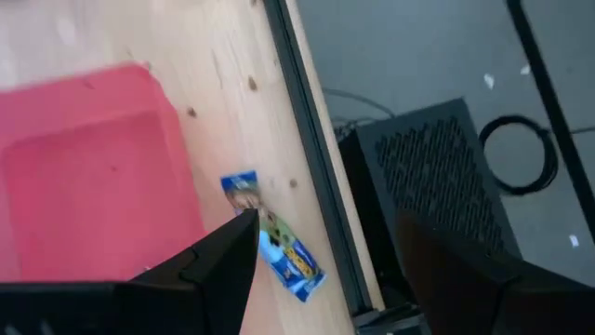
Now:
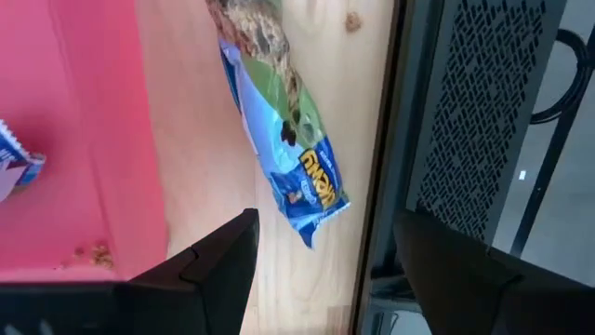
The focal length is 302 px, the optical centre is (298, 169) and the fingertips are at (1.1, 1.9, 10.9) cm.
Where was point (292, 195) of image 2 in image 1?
[286, 274]
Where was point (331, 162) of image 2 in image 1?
[304, 252]
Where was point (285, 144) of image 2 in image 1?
[274, 246]
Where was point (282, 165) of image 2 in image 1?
[274, 257]
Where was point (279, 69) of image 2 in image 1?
[260, 213]
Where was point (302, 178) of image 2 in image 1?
[287, 262]
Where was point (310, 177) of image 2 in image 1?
[292, 260]
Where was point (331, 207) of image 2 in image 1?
[314, 278]
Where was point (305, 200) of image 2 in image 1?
[293, 274]
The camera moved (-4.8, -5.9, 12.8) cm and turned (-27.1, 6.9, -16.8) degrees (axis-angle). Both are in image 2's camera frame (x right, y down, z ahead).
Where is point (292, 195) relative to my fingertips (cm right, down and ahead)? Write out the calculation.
Same point in image 1: (286, 274)
Lens distortion: small
Without the rotation = (286, 274) rotated by (27.1, -6.9, 16.8) degrees = (242, 116)
Shift in y = 116 − 195 = -79 px
Pixels from centre = 116 − 169 = -53 px
Depth = (focal length × move down − pixels from centre × move ahead) / shift = (302 × (-5.9) − (-53) × 12.8) / (-79) = (-1781.8 − (-678.4)) / (-79) = -1103.4 / (-79) = 14.0 cm
Right of the camera = (x − centre x) × depth / focal length = (292 − 298) × 14.0 / 302 = -0.3 cm
Down from the camera = (y − centre y) × depth / focal length = (195 − 169) × 14.0 / 302 = 1.2 cm
From the fingertips = (right, down, depth) − fingertips = (-0.3, 1.2, 14.0) − (1.1, 1.9, 10.9) = (-1.4, -0.7, 3.1) cm
Between the fingers? no
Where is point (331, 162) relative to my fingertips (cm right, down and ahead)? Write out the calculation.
Same point in image 1: (304, 252)
Lens distortion: small
Without the rotation = (304, 252) rotated by (27.1, -6.9, 16.8) degrees = (265, 101)
Shift in x = 265 − 331 = -66 px
Pixels from centre = 265 − 298 = -33 px
Depth = (focal length × move right − pixels from centre × move ahead) / shift = (302 × (-4.8) − (-33) × 12.8) / (-66) = (-1449.6 − (-422.4)) / (-66) = -1027.2 / (-66) = 15.6 cm
Right of the camera = (x − centre x) × depth / focal length = (331 − 298) × 15.6 / 302 = 1.7 cm
Down from the camera = (y − centre y) × depth / focal length = (162 − 169) × 15.6 / 302 = -0.4 cm
From the fingertips = (right, down, depth) − fingertips = (1.7, -0.4, 15.6) − (1.1, 1.9, 10.9) = (0.6, -2.3, 4.7) cm
Between the fingers? no
